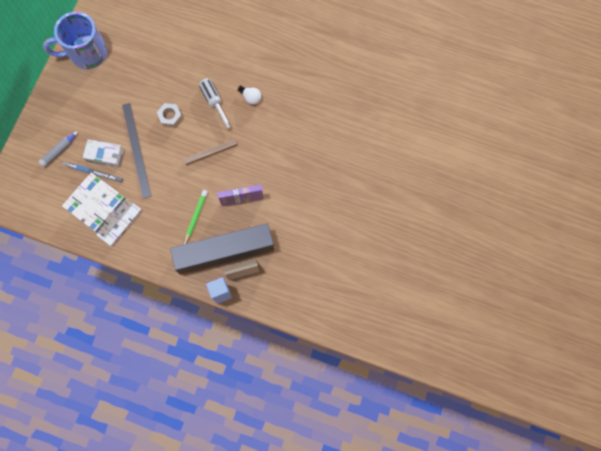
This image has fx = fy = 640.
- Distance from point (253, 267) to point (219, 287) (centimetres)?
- 6.9 cm.
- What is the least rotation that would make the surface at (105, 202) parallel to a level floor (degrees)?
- 11°.
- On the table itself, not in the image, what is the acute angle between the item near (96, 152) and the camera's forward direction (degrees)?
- 84°.
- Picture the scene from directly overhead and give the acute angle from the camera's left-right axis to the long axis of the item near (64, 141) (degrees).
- 47°.
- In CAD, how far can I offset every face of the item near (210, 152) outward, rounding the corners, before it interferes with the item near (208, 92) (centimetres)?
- 2.3 cm.
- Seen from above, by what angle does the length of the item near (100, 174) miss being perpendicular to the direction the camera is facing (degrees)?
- 17°.
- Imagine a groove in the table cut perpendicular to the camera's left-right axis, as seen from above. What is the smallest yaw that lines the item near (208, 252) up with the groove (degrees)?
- 71°.
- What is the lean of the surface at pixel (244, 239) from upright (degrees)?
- 90°.
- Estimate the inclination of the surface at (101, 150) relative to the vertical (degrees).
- 90°.
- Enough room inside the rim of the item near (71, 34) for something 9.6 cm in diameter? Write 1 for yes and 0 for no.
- 0
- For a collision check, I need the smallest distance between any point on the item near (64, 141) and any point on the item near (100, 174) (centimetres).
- 1.1 cm.
